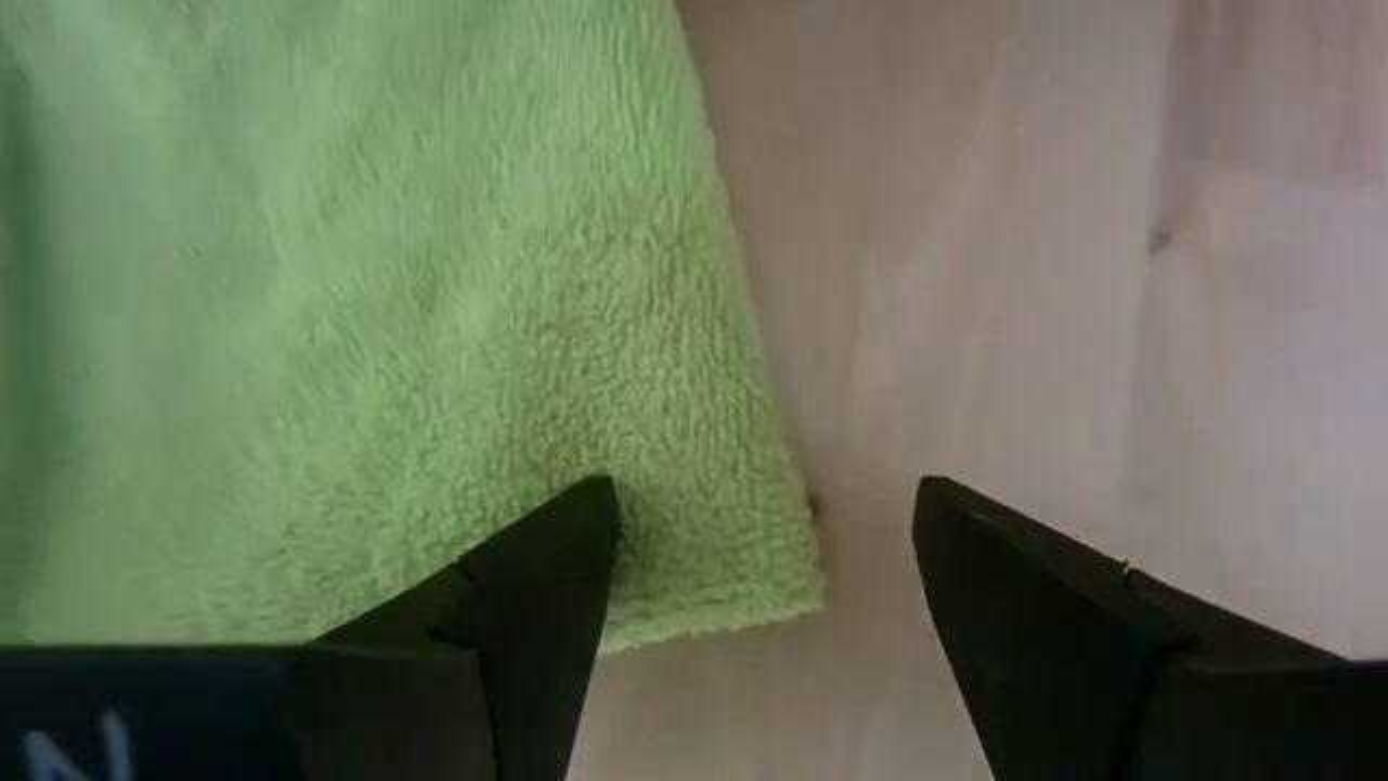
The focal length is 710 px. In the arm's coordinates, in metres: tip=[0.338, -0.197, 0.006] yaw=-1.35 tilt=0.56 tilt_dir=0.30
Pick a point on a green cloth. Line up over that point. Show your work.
Green cloth: pixel (378, 313)
Going straight down, the gripper lands at: (763, 521)
Error right in the picture ~ -0.067 m
Error up in the picture ~ 0.036 m
Picture right, in the arm's axes = (cos(yaw), sin(yaw)) = (cos(-1.35), sin(-1.35)) = (0.219, -0.976)
Picture up, in the arm's axes = (-sin(yaw), cos(yaw)) = (0.976, 0.219)
Move = error right * picture right + error up * picture up = -0.067 * (0.219, -0.976) + 0.036 * (0.976, 0.219) = (0.020, 0.073) m
New position = tip + move = (0.338, -0.197) + (0.020, 0.073) = (0.358, -0.124) m
Length of the move = sqrt(0.020**2 + 0.073**2) = 0.076 m
Lined up to begin with (within 0.02 m)? 0.076 >= 0.02, so no
